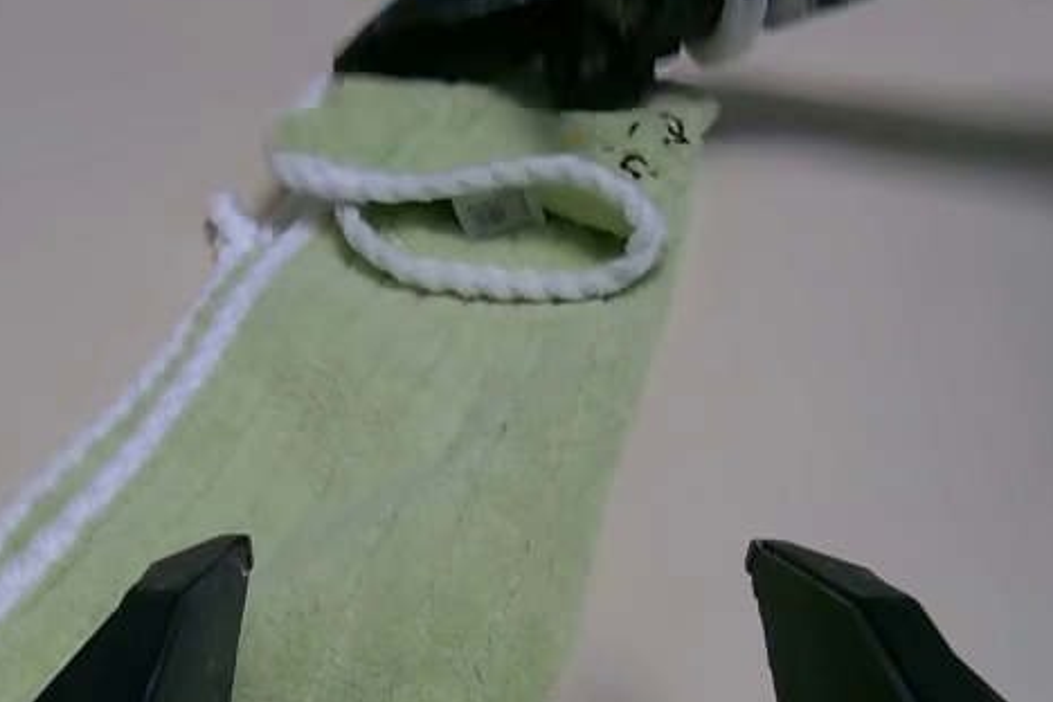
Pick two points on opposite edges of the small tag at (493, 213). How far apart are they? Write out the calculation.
Real span ≈ 2.4 cm
Opposite edges: (459, 220), (539, 206)
Apparent span = √((539 − 459)² + (220 − 206)²) = 81 px
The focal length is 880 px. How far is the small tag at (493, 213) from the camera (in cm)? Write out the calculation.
Distance = focal length × real span / apparent span = 880 × 2.4 / 81 = 26.1 cm
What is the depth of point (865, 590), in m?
0.096
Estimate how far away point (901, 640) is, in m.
0.088
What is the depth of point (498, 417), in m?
0.213
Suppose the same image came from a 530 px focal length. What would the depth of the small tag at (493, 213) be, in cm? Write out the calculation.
Distance = focal length × real span / apparent span = 530 × 2.4 / 81 = 15.7 cm
